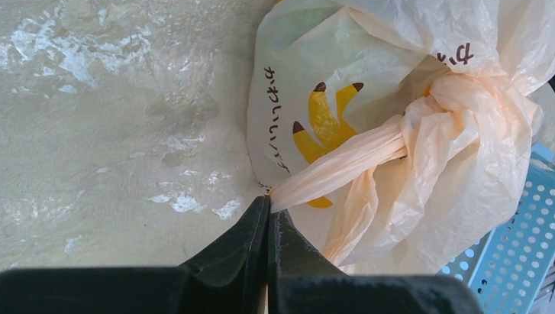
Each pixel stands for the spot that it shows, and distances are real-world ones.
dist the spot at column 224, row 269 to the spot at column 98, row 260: 19.6 centimetres.
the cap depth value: Not in frame.
